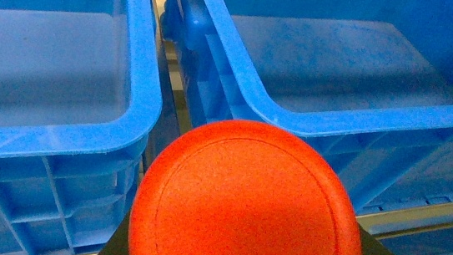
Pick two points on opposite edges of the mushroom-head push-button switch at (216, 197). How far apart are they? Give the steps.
Actual size ≈ 3.8 cm
Edges: (135, 197), (348, 197)
Size in the image = 348 − 135 = 213 px
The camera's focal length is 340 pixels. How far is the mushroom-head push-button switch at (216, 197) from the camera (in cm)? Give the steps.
Depth = focal length × actual size ÷ size in the image = 340 × 3.8 ÷ 213 = 6.1 cm
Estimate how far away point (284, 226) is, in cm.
5.8
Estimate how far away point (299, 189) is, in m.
0.06
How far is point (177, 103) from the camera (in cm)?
35.9
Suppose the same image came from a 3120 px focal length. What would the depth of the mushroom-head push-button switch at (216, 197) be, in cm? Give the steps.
Depth = focal length × actual size ÷ size in the image = 3120 × 3.8 ÷ 213 = 55.7 cm
